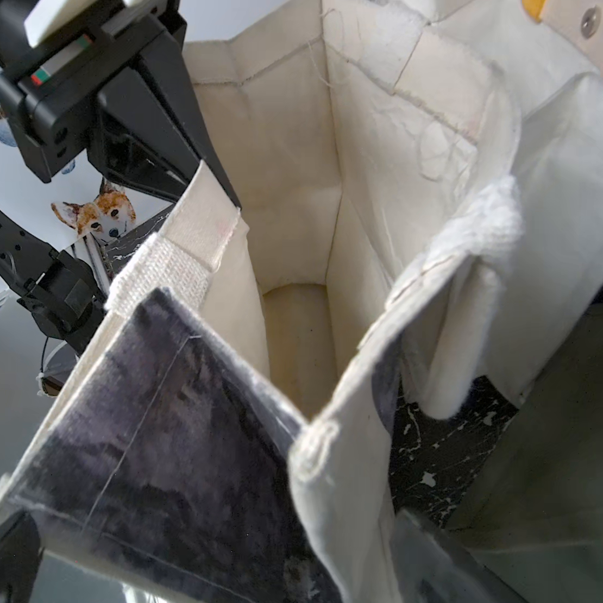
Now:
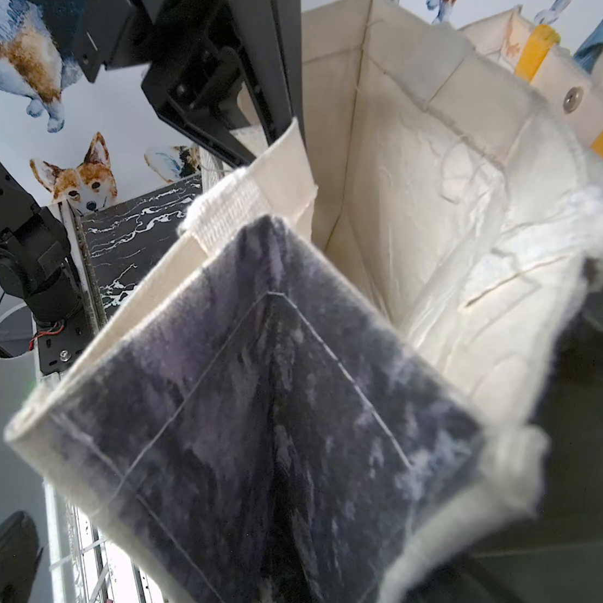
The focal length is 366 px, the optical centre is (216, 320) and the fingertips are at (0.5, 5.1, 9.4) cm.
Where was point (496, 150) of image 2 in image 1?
[468, 126]
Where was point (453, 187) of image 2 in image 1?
[433, 167]
